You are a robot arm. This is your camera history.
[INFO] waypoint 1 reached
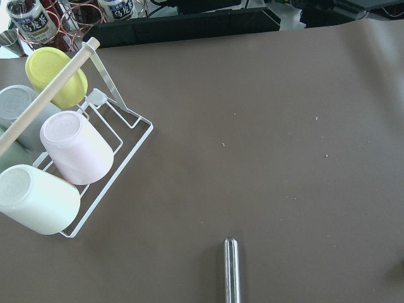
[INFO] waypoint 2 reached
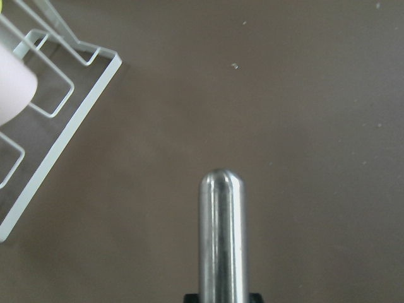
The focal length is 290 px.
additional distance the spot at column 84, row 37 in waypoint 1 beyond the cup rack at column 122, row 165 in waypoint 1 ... 7.5 cm
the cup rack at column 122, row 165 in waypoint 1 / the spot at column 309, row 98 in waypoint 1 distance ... 35.8 cm
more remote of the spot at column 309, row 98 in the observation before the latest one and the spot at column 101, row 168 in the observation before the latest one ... the spot at column 309, row 98 in the observation before the latest one
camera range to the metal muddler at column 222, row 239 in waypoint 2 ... 10.3 cm
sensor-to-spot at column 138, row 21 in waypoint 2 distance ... 35.9 cm
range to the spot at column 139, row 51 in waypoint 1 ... 58.3 cm
